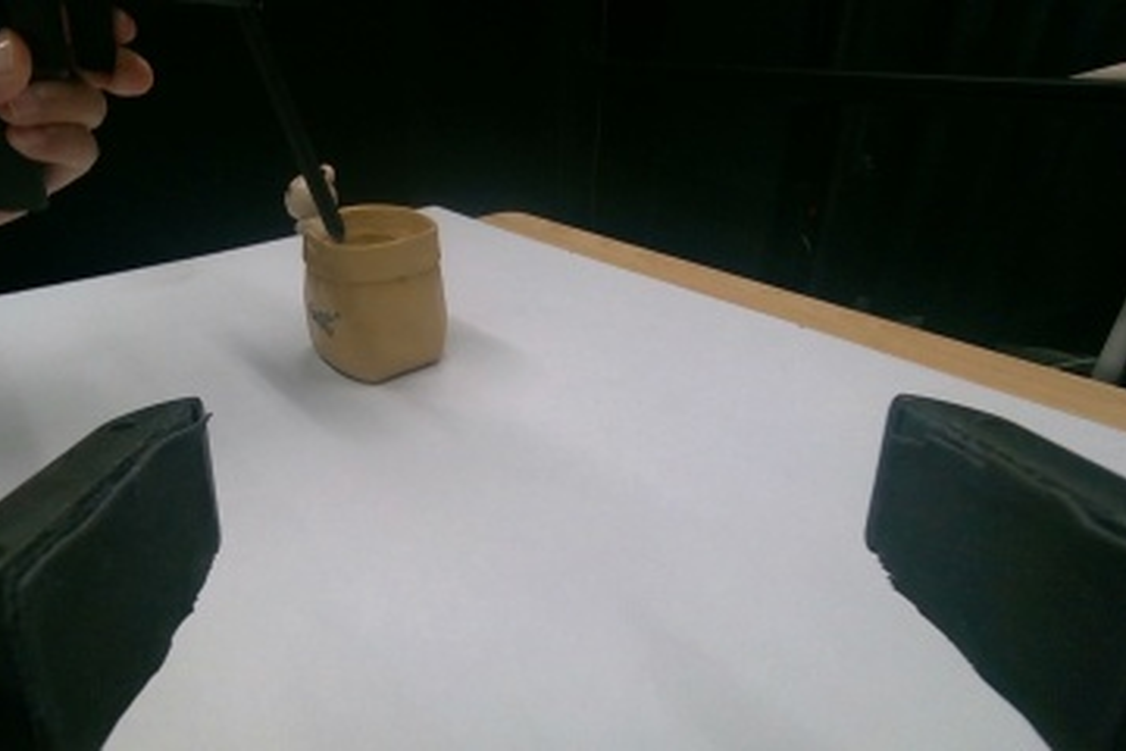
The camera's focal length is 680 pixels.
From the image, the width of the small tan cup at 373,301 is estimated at 2.9 inches.
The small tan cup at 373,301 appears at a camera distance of 13.5 inches.
